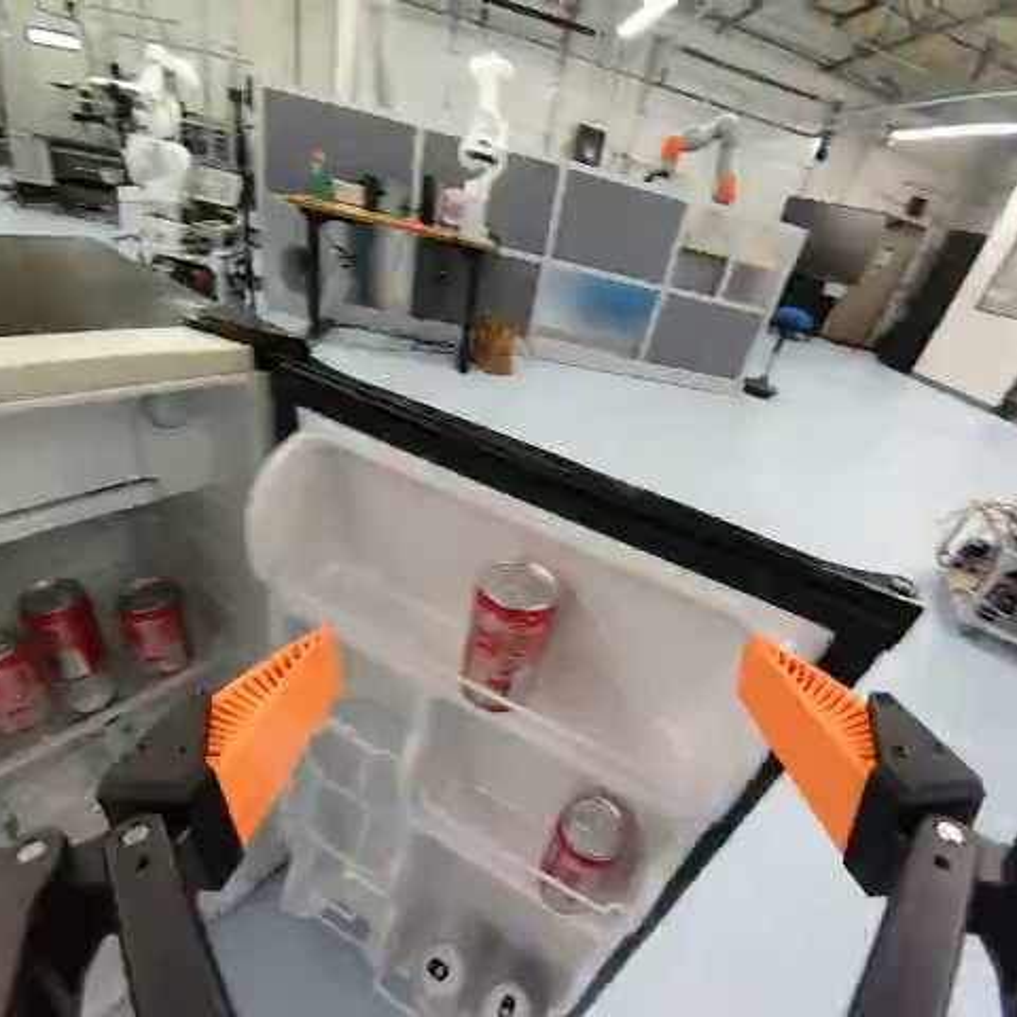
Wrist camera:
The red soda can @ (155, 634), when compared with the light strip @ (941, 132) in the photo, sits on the left.
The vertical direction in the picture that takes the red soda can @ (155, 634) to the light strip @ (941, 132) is up.
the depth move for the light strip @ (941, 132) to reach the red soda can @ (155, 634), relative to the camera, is closer
